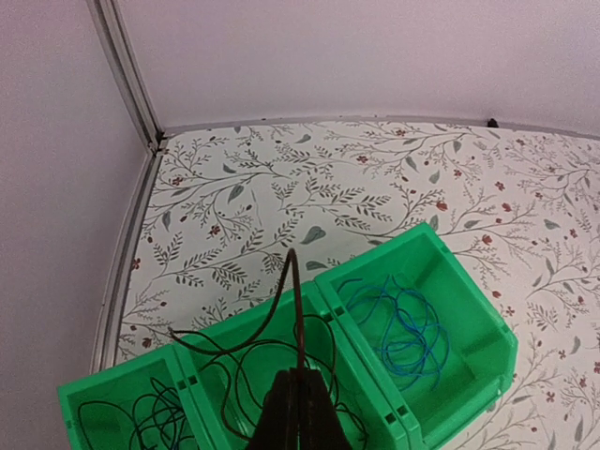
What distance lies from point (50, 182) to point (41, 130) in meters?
0.057

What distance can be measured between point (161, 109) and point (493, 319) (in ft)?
1.777

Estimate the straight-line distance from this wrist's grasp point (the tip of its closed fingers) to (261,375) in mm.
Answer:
207

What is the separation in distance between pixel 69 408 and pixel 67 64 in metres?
0.365

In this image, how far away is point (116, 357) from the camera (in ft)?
0.940

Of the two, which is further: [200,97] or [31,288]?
[200,97]

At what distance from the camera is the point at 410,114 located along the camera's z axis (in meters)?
0.511

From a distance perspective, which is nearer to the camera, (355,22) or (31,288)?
(31,288)

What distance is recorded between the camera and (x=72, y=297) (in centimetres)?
30.2

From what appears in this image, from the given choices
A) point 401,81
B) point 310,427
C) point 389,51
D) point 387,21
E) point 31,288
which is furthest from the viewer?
point 401,81

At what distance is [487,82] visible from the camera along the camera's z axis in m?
0.450

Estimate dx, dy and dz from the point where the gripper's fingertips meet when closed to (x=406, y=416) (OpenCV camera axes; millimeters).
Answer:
(76, 84, 91)

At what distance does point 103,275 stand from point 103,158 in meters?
0.159

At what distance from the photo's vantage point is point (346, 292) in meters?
0.282

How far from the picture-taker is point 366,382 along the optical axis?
0.663 feet

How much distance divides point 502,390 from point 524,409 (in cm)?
6.8

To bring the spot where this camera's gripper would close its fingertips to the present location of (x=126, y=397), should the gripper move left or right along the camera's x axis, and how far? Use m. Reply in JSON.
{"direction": "left", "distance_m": 0.158}

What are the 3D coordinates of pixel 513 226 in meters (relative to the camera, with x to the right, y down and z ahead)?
(0.293, 0.008, 0.366)

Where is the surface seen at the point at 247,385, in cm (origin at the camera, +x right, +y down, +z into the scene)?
(-4.6, 15.1, 26.4)

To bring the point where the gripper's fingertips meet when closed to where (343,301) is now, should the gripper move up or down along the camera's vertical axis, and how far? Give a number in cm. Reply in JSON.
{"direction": "down", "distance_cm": 2.4}

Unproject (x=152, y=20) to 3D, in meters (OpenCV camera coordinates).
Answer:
(-0.202, -0.280, 0.354)

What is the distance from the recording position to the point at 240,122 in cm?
50.0

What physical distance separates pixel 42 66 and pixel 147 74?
0.657 feet

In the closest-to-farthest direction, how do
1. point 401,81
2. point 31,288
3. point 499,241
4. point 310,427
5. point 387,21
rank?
point 310,427 < point 31,288 < point 499,241 < point 387,21 < point 401,81

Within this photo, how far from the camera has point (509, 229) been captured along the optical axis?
363mm

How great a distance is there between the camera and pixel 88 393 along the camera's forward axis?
0.654 feet
